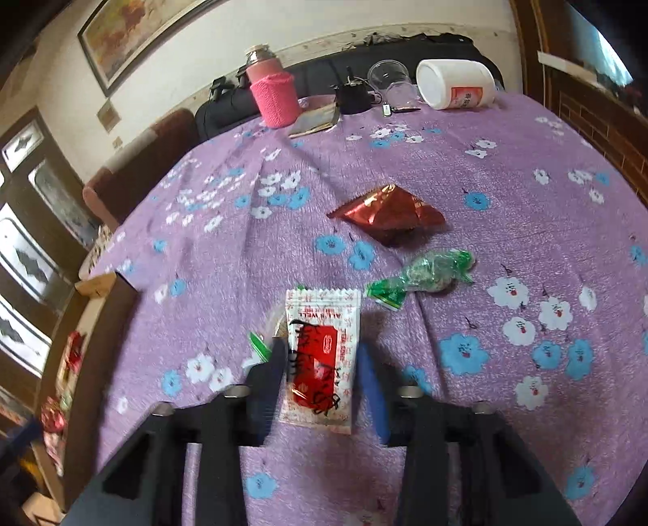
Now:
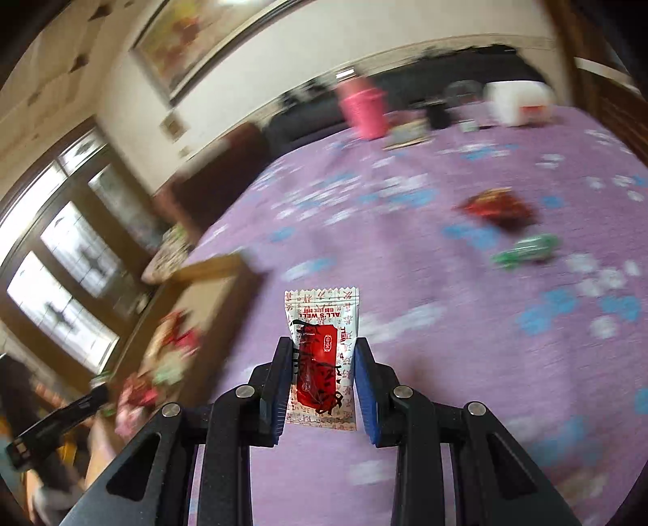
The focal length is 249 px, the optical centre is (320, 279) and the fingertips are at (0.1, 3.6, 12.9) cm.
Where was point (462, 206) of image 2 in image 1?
[343, 210]
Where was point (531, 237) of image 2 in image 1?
[436, 253]
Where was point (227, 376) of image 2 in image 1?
[110, 405]
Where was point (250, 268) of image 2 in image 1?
[132, 284]
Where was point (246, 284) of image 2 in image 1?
[128, 302]
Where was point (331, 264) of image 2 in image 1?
[187, 287]
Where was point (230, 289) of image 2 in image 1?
[99, 315]
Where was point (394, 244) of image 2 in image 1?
[252, 262]
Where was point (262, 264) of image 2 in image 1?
[141, 280]
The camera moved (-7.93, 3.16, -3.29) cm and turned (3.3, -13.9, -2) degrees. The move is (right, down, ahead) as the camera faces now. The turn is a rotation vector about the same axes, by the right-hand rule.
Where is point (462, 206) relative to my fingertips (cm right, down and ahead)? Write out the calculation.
In image 1: (343, 210)
Lens distortion: too large to triangulate
Estimated depth ≈ 20.6 cm
Right of the camera ≈ 13.8 cm
Down from the camera ≈ -7.0 cm
From the fingertips = (right, down, depth) − fingertips = (13.8, -7.0, 20.6) − (0.1, 3.6, 12.9) = (13.7, -10.6, 7.7) cm
Between the fingers? no
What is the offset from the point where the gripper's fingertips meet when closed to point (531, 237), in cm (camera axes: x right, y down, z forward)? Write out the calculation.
In image 1: (436, 253)
Lens distortion: too large to triangulate
Estimated depth ≈ 16.1 cm
Right of the camera ≈ 18.9 cm
Down from the camera ≈ -3.7 cm
From the fingertips = (right, down, depth) − fingertips = (18.9, -3.7, 16.1) − (0.1, 3.6, 12.9) = (18.8, -7.3, 3.2) cm
Between the fingers? no
